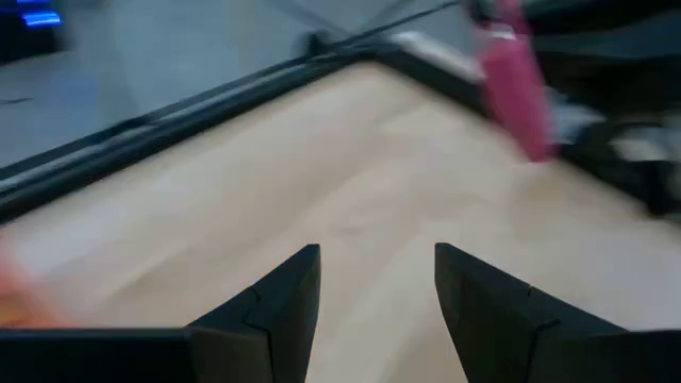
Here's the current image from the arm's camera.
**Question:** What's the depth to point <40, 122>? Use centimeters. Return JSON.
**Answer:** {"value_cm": 152.6}

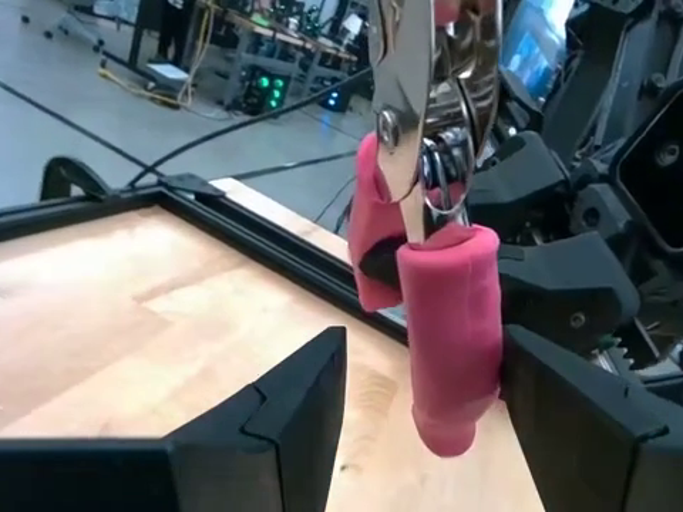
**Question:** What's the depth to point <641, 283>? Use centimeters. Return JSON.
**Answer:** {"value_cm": 15.9}

